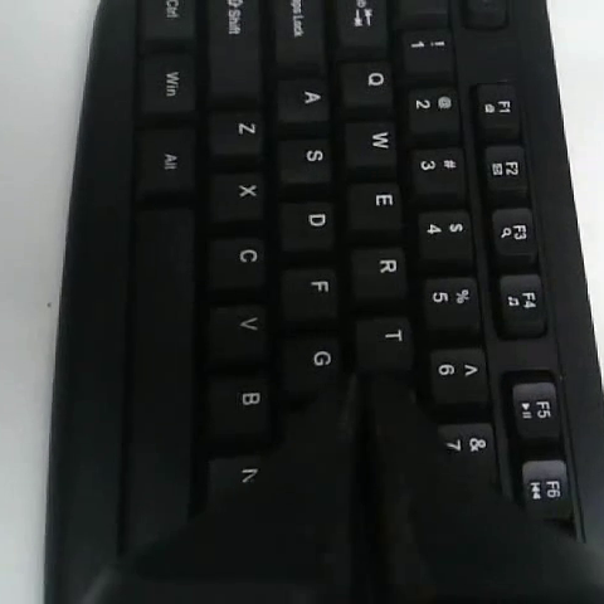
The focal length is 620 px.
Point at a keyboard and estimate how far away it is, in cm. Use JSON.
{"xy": [324, 185], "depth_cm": 17.3}
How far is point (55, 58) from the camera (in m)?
0.20
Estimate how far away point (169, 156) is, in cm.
17.4
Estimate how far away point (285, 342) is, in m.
0.16
